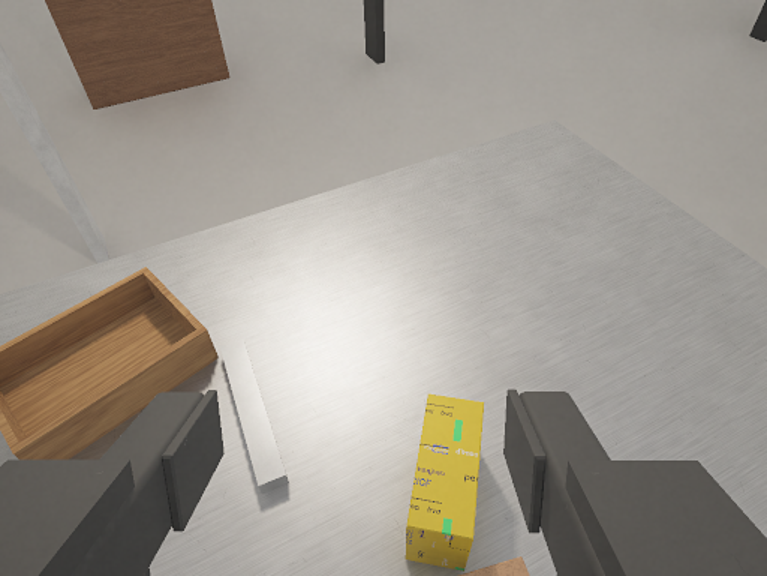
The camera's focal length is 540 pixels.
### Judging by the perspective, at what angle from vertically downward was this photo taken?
approximately 43 degrees

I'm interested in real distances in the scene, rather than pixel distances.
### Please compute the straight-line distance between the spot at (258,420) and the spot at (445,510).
approximately 0.17 m

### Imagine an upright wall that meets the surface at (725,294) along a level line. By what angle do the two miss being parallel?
approximately 90 degrees

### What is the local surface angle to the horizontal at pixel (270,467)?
approximately 0 degrees

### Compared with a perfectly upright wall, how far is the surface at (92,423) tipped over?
approximately 0 degrees

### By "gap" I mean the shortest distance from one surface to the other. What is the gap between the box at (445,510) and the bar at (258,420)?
approximately 0.09 m

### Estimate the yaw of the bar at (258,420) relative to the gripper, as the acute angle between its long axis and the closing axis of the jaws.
approximately 66 degrees

